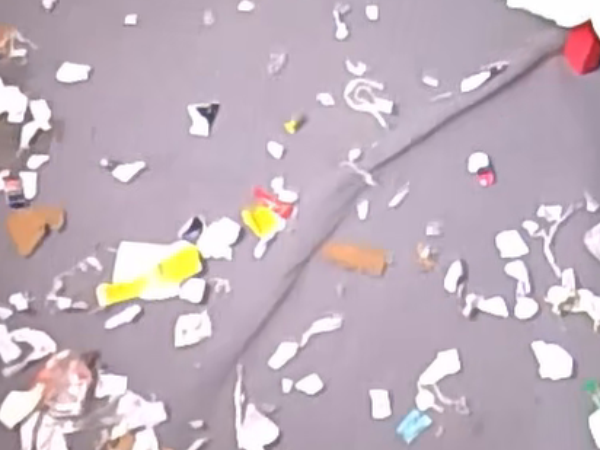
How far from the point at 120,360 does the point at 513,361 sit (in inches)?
21.65

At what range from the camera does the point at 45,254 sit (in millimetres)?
1478

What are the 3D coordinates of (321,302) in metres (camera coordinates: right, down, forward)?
(0.031, 0.112, 1.411)

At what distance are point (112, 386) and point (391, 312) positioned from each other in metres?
0.401

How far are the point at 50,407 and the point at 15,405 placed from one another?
5.0 centimetres

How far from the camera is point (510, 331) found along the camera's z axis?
1.373 metres

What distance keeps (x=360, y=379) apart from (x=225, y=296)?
0.772 ft

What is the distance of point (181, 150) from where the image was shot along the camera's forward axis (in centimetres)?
159.3

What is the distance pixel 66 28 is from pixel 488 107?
75.2cm

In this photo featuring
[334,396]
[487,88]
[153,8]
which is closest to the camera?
[334,396]

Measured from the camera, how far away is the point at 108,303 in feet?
4.624

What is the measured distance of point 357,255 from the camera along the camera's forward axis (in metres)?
1.462

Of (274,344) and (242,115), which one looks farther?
(242,115)

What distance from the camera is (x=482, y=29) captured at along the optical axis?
1675 mm

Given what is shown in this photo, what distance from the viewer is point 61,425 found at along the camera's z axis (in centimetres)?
129.9

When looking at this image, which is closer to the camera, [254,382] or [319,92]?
[254,382]

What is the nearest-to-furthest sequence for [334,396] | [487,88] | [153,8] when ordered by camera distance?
[334,396]
[487,88]
[153,8]

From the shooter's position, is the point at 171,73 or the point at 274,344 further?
the point at 171,73

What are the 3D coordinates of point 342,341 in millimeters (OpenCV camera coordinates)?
(61, 166, 1377)

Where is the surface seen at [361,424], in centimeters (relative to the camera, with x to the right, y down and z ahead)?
(8.4, 27.1, 131.3)

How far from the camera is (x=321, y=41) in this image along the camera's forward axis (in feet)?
5.631

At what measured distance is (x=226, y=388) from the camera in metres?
1.341

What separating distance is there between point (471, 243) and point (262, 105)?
16.84 inches
